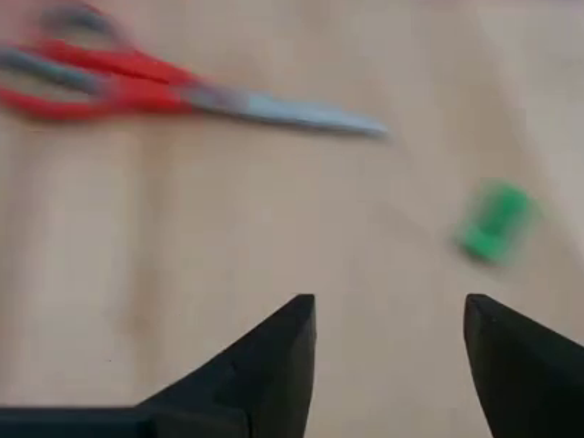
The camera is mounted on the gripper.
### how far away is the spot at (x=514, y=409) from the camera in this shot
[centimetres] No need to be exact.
~8 cm.

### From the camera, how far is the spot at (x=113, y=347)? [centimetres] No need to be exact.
~17 cm.

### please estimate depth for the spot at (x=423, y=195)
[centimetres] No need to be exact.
~22 cm.

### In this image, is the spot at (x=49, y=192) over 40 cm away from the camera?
No.

